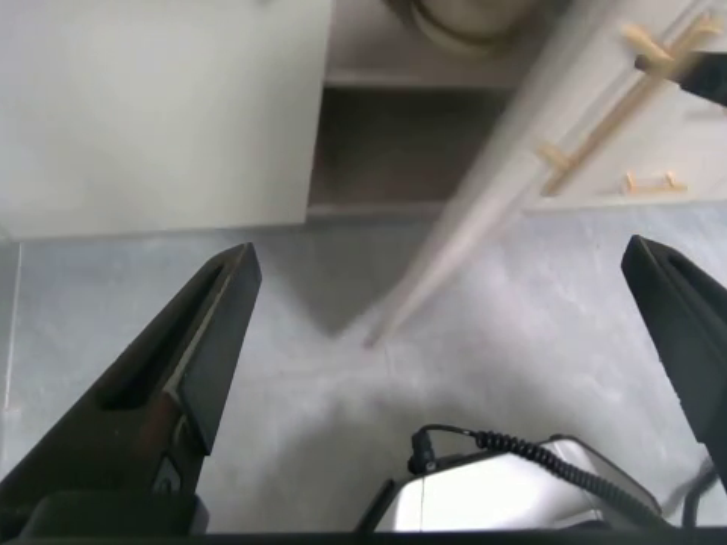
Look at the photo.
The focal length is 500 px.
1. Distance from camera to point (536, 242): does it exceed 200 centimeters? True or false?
False.
